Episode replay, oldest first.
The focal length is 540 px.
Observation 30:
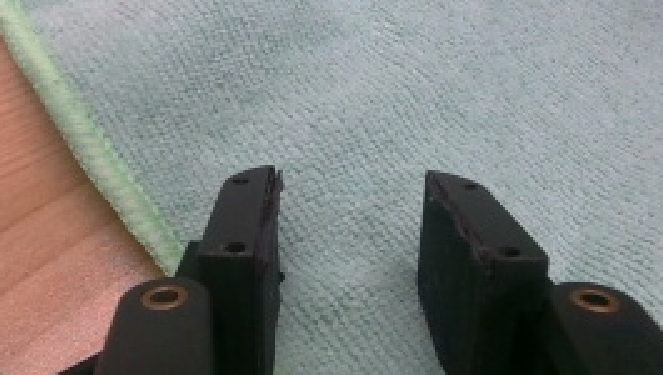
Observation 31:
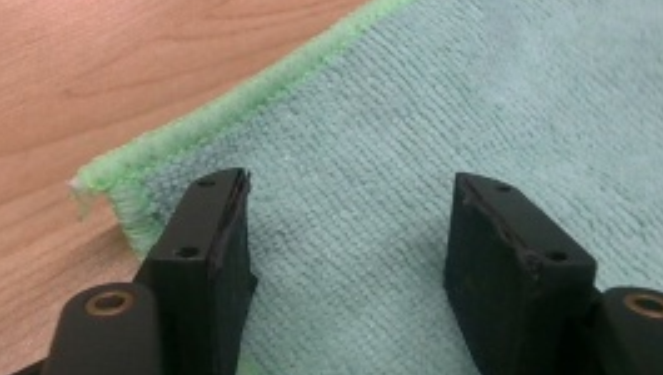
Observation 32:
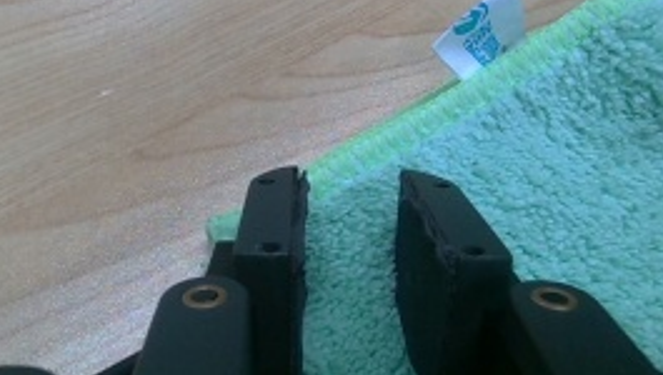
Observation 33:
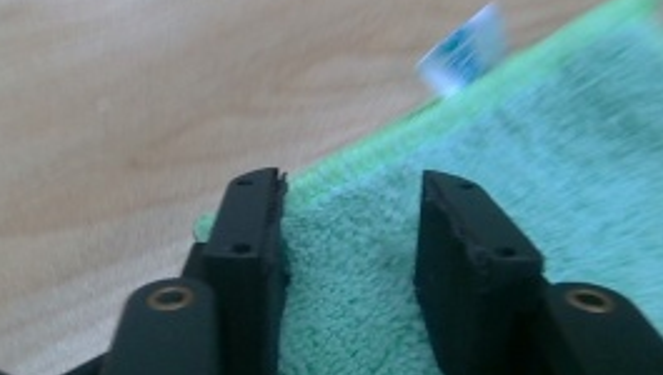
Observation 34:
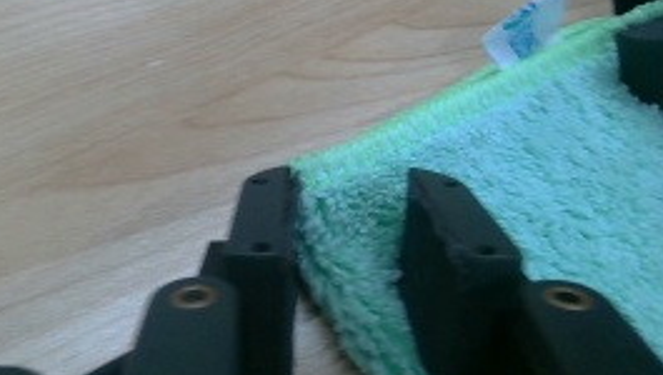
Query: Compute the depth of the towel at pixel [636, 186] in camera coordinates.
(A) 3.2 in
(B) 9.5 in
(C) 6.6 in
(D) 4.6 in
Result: (D) 4.6 in
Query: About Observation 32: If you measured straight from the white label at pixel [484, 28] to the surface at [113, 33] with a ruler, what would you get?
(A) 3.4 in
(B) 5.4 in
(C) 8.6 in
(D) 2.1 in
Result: (A) 3.4 in
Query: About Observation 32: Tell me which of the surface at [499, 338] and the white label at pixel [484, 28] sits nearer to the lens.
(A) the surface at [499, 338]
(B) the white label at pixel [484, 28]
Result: (A) the surface at [499, 338]
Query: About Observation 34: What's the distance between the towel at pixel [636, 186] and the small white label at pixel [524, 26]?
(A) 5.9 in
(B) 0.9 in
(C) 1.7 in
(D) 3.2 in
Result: (C) 1.7 in
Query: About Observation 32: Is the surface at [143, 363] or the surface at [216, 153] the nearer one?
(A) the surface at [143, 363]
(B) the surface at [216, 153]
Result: (A) the surface at [143, 363]
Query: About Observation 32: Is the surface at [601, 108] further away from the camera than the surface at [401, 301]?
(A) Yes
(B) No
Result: (A) Yes
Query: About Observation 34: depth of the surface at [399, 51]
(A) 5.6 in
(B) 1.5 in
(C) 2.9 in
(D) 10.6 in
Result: (A) 5.6 in
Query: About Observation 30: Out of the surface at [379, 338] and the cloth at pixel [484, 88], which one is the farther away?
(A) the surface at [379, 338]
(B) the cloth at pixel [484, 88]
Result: (B) the cloth at pixel [484, 88]
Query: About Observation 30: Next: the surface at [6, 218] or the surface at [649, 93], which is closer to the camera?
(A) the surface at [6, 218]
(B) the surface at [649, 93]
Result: (A) the surface at [6, 218]
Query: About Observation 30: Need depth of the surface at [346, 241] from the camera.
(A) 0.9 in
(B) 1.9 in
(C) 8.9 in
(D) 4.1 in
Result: (D) 4.1 in
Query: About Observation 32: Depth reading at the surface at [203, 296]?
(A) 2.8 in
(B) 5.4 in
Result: (A) 2.8 in
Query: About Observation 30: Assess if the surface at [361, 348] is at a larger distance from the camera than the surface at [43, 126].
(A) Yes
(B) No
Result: (B) No
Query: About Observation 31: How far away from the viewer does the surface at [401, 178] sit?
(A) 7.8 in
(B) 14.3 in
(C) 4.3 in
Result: (C) 4.3 in
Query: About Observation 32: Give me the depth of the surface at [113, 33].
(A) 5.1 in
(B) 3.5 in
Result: (A) 5.1 in
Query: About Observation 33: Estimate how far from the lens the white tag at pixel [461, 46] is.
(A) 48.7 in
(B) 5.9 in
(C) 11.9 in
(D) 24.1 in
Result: (B) 5.9 in
